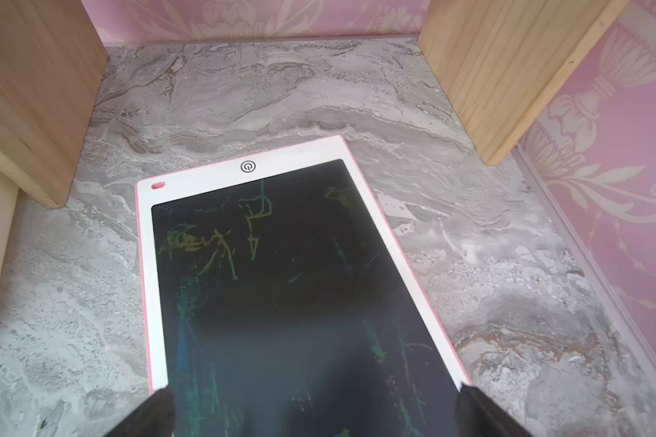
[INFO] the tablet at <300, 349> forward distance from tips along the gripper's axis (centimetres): 7.8
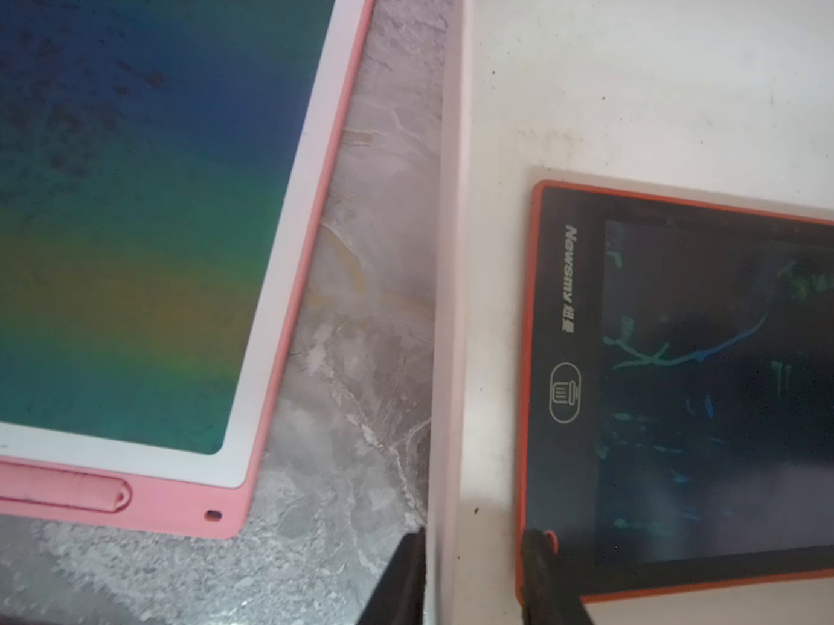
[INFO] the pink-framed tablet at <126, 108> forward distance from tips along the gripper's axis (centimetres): 7.6
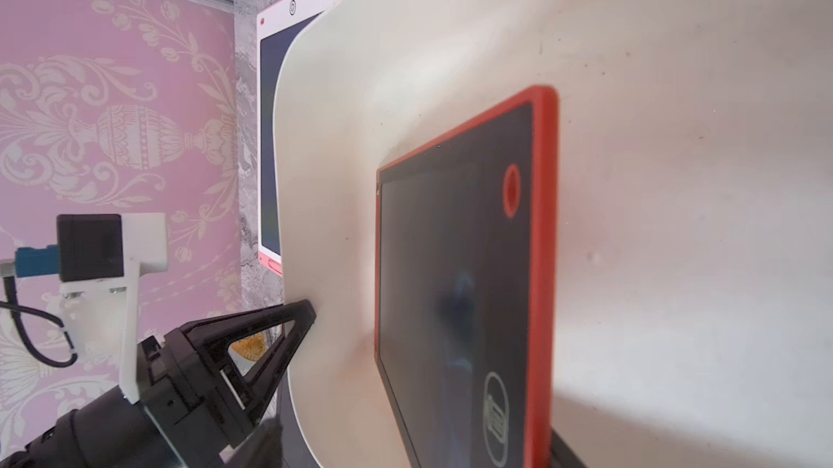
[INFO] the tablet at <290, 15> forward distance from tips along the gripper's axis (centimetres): 38.3
